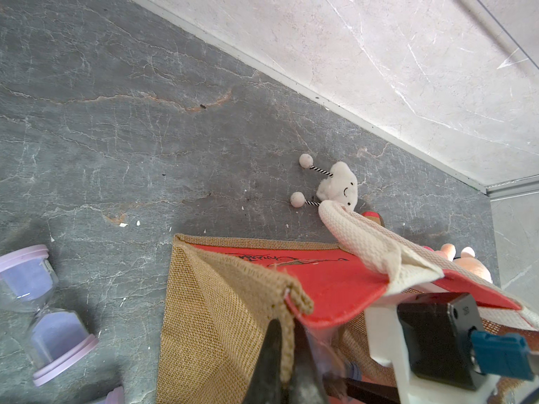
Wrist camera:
> What distance is the white cloud plush at pixel <338, 183> from the robot's fingertips?
a. 0.194 metres
b. 0.288 metres
b
